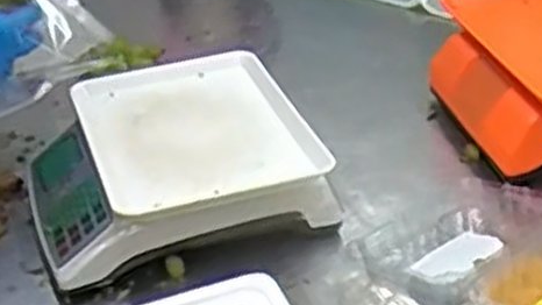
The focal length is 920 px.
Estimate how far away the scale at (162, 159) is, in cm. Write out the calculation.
Endpoints: (34, 231), (332, 153)
True size ≈ 32.4 cm
Size in the image = √((332 − 34)² + (231 − 153)²) = 308 px
Distance from the camera = focal length × true size / size in the image = 920 × 32.4 / 308 = 96.8 cm
